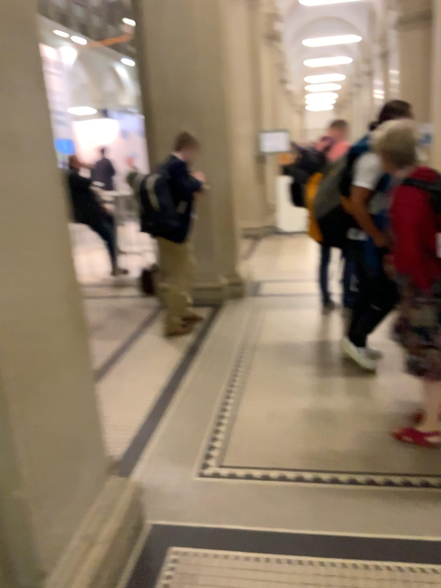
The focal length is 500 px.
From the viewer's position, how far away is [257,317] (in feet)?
15.2

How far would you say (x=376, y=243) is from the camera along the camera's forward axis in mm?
2391

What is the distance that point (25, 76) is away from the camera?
4.81 ft

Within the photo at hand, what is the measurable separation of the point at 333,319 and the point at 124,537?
9.70ft

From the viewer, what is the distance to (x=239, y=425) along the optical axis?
9.29 ft

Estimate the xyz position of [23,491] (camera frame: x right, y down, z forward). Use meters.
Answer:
(-0.57, 0.57, 1.42)

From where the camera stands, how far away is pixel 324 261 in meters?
4.55

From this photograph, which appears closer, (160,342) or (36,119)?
(36,119)

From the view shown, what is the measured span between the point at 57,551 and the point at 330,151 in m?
3.51

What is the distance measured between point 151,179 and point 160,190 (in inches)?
4.6

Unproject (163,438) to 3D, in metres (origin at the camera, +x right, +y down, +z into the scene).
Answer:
(-0.32, 0.81, 2.74)

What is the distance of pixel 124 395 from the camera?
10.8 feet

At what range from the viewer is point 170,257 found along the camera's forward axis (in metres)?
4.17

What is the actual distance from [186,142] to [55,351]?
9.21ft

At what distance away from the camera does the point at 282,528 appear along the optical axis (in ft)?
6.67

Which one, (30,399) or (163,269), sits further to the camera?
(163,269)

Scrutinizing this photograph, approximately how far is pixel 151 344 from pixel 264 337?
947mm

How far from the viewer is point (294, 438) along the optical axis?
8.71ft

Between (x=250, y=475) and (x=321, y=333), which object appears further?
(x=321, y=333)

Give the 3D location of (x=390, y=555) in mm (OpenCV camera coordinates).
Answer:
(638, 994, 1875)

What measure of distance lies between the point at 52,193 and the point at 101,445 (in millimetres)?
1018

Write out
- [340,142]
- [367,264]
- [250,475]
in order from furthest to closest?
1. [340,142]
2. [367,264]
3. [250,475]

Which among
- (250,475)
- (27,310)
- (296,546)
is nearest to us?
(27,310)
